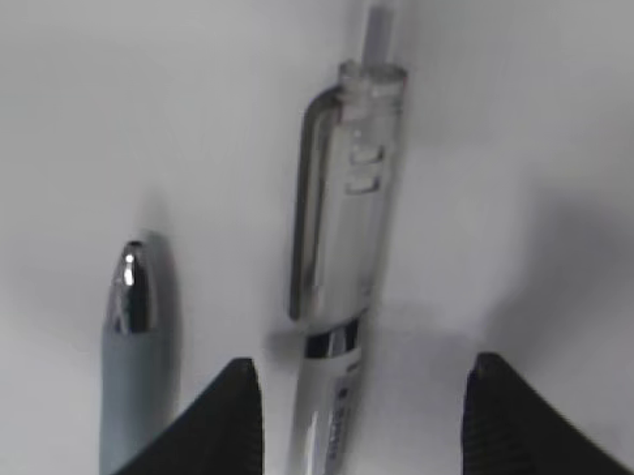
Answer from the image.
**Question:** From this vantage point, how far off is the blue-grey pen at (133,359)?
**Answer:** It's about 12.0 cm away.

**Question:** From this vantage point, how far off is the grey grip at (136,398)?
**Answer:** It's about 12.3 cm away.

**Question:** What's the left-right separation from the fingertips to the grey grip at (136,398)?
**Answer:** That's 4.2 cm to the left.

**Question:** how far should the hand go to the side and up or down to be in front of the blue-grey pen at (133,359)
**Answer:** Move 4.2 cm to the left and 0.3 cm up to align with the blue-grey pen at (133,359).

